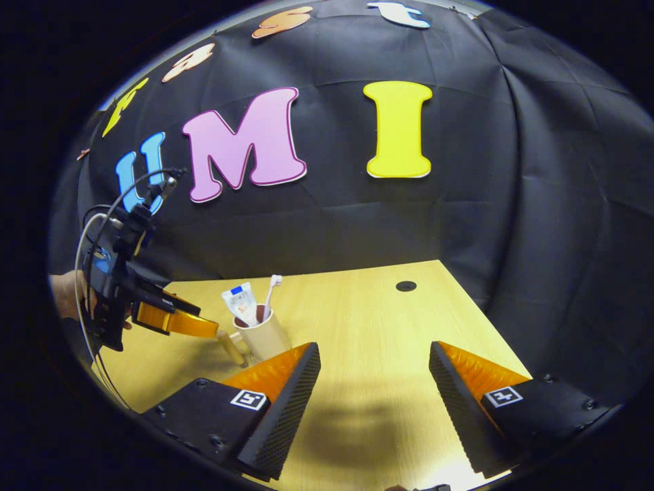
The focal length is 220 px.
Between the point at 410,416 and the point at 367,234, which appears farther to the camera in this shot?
the point at 367,234

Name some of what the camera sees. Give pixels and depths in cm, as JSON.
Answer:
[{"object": "cup", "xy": [266, 335], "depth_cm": 33.1}, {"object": "toothpaste", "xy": [240, 303], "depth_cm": 31.4}, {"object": "black cloth wall", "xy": [541, 204], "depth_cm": 33.8}]

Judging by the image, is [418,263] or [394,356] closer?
[394,356]

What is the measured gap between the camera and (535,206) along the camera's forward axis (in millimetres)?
356

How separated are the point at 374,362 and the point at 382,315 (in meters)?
0.14

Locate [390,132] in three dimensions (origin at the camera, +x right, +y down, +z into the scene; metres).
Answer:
(0.140, -0.314, 0.451)

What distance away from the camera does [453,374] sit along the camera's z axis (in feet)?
0.27

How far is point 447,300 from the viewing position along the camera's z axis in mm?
419

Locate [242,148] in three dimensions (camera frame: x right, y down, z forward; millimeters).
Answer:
(-236, -287, 498)

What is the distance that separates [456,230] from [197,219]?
2.608 feet

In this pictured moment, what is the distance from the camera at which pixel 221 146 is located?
0.49 meters

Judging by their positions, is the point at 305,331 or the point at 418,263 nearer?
the point at 305,331

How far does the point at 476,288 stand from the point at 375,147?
56.6cm

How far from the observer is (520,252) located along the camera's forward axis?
41.5 cm

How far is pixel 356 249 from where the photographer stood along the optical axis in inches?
24.64

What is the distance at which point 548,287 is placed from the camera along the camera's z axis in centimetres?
33.4

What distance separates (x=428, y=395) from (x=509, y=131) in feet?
2.35

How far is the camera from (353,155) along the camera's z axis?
494mm
